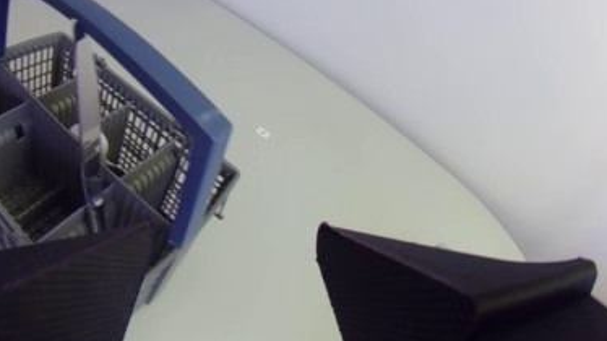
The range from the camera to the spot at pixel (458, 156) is 0.706 m.
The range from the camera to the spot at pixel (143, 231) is 0.099 m.
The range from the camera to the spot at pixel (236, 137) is 0.475 m.
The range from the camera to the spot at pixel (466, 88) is 0.634 m.
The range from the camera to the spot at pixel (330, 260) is 0.103 m.
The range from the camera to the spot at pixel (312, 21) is 0.679 m.
